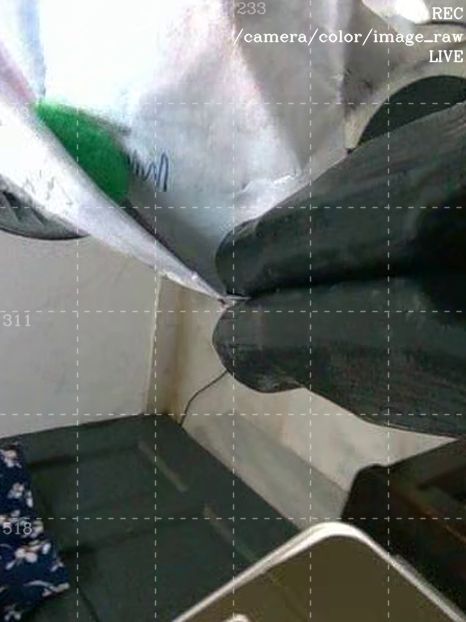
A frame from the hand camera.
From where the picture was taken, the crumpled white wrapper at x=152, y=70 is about 0.10 metres away.
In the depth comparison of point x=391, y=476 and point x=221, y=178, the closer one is point x=221, y=178.
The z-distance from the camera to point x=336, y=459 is 1.11 metres.
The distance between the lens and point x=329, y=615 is 0.36 metres.
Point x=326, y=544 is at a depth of 0.42 metres.
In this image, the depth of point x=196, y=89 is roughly 0.10 metres.
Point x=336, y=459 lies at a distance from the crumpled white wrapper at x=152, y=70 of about 1.09 metres.
